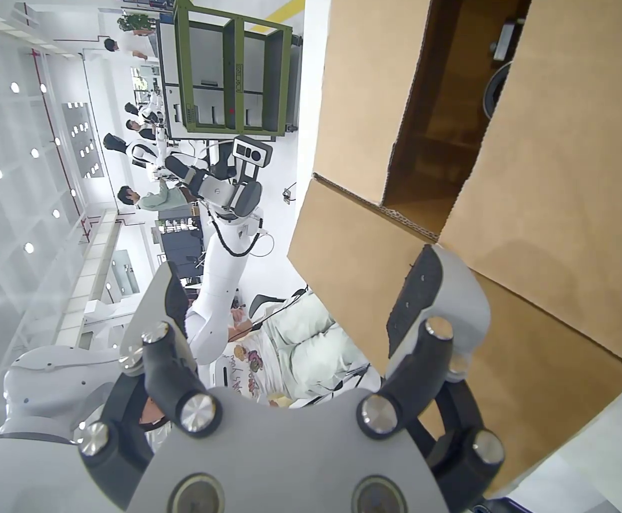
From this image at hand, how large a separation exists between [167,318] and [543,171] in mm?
181

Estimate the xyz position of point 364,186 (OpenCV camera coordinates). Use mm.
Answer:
(49, -67, 227)

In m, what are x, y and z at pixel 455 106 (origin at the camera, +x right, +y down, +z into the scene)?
(0.171, -0.177, 0.269)

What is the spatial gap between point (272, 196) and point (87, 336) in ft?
19.88

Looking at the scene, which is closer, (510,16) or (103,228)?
(510,16)

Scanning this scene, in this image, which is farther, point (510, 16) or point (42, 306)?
point (42, 306)

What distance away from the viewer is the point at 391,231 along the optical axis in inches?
8.08

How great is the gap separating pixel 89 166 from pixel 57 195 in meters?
0.97

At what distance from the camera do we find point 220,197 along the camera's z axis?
381 mm

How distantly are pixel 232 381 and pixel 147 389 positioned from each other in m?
0.99

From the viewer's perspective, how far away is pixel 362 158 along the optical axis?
220mm

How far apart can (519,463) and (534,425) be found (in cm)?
2.7

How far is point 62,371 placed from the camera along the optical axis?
314 millimetres

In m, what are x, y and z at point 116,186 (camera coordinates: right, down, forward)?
(-4.731, -1.691, 5.296)

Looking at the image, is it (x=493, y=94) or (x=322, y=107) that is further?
(x=322, y=107)

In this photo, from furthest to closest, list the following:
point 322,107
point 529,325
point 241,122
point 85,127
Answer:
point 85,127, point 241,122, point 322,107, point 529,325

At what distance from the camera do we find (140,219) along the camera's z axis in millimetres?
5709

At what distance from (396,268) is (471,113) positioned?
21.7 cm

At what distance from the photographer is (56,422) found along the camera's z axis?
0.28 meters

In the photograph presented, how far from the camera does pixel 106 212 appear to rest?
5619 millimetres

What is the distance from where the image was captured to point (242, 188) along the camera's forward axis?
359 millimetres

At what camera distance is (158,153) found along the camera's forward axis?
2467 mm

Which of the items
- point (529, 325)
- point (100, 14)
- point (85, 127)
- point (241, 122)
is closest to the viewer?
point (529, 325)
